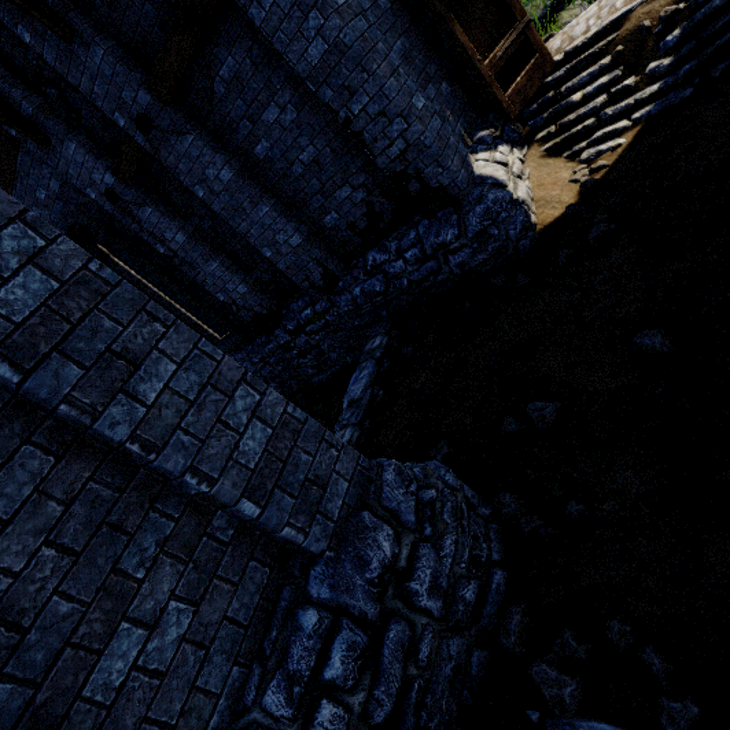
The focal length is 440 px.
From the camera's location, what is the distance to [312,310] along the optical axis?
8.98 meters

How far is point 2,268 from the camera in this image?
2.27 m

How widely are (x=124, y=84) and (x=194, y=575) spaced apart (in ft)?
23.6

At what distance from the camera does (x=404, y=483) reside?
11.5 feet

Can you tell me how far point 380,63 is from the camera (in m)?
5.60

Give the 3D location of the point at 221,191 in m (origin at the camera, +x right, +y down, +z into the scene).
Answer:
(-2.43, -2.94, 7.55)

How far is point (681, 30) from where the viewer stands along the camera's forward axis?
617 centimetres

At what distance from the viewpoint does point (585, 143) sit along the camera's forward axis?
6.86 metres

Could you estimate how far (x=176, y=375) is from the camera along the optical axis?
106 inches

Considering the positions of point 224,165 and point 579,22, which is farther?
point 579,22

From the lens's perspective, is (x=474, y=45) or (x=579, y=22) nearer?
(x=474, y=45)

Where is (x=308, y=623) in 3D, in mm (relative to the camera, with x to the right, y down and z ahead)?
(-365, 1660, 2768)

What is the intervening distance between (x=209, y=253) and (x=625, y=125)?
742 centimetres

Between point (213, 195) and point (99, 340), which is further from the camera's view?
point (213, 195)

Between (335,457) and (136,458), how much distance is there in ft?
4.41

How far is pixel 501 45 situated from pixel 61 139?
7525mm

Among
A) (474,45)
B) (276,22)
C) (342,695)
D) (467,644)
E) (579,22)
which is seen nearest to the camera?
(342,695)

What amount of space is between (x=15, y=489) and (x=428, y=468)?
278 cm

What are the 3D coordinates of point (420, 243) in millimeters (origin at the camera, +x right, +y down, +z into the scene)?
(874, -1898, 6950)

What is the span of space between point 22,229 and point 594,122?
7607mm

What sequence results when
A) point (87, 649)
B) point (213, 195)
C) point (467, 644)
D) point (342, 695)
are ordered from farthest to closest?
1. point (213, 195)
2. point (467, 644)
3. point (342, 695)
4. point (87, 649)

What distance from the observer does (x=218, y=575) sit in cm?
278

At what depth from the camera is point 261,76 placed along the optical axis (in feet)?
20.4
